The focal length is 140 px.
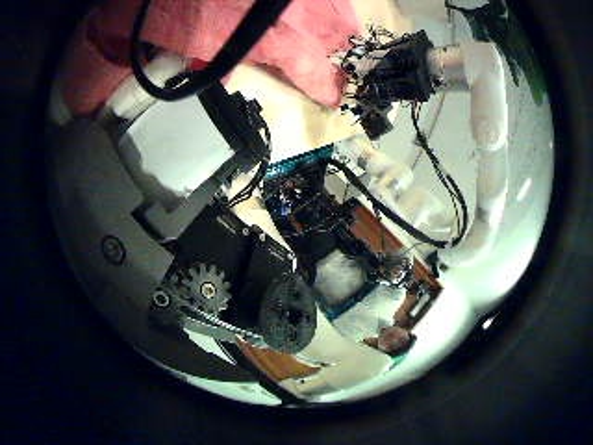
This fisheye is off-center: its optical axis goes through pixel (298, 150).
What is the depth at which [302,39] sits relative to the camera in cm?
22.5

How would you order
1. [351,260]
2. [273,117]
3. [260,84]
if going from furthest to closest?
1. [351,260]
2. [273,117]
3. [260,84]

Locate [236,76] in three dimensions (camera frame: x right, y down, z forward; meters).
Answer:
(-0.125, -0.148, 0.248)

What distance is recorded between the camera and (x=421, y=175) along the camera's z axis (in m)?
0.980

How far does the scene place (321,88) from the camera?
30.9 cm

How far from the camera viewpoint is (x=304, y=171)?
1.905 feet

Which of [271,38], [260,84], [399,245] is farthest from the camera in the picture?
[399,245]

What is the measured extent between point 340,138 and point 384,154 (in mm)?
178

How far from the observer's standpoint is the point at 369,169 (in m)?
0.469

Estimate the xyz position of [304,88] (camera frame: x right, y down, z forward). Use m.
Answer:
(0.014, -0.141, 0.302)

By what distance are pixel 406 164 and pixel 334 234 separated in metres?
0.936

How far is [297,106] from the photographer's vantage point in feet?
1.168

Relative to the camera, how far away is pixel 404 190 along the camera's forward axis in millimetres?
365

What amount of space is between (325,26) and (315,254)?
3.048 ft

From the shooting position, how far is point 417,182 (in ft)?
3.365

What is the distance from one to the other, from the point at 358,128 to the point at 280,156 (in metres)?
0.342

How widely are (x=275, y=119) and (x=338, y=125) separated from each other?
233 millimetres

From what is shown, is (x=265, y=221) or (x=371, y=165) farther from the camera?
(x=371, y=165)

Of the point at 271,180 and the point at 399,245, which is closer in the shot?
the point at 271,180

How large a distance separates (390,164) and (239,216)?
0.474 m

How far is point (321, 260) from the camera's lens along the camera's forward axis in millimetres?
624

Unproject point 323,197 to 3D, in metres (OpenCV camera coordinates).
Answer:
(0.085, 0.162, 0.463)

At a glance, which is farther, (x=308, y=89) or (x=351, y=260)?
(x=351, y=260)
